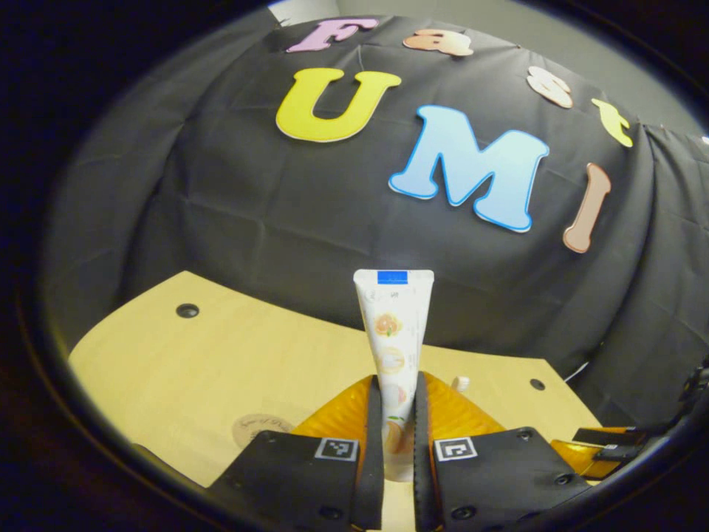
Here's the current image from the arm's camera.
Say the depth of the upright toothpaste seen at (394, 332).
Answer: Roughly 3.8 inches.
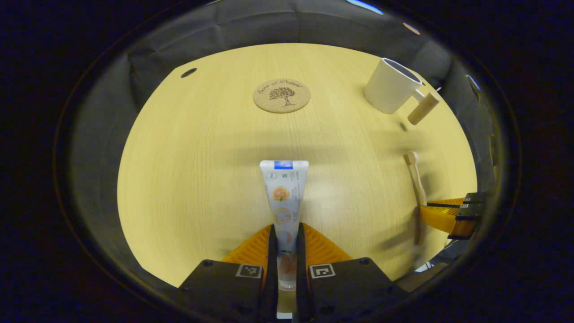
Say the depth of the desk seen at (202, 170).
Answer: Roughly 7.2 inches.
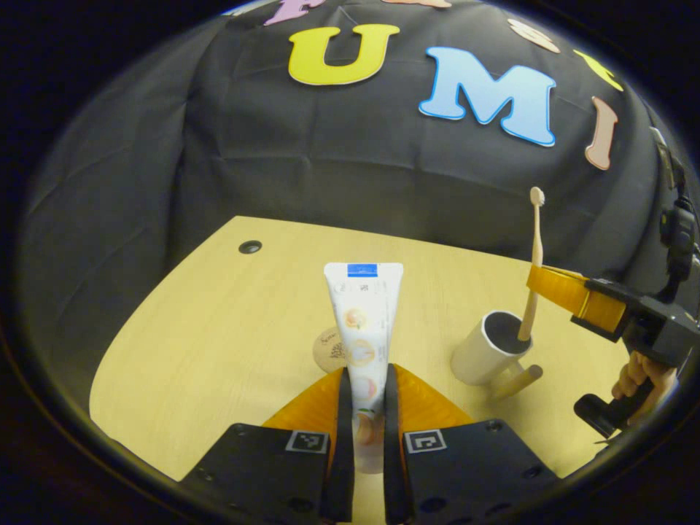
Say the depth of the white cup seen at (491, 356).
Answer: Roughly 9.2 inches.
